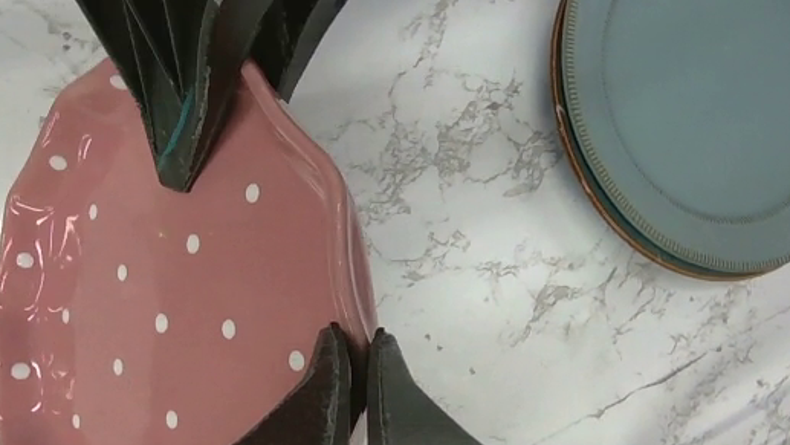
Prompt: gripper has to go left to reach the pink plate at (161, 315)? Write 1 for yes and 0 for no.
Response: 1

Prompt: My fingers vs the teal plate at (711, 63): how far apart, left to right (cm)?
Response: right: 20.2 centimetres

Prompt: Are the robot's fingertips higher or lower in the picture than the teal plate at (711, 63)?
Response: lower

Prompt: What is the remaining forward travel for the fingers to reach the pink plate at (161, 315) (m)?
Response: 0.040 metres

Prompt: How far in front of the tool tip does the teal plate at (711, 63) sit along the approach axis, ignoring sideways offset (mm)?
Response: 230 millimetres

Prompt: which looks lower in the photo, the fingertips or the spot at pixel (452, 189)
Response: the fingertips

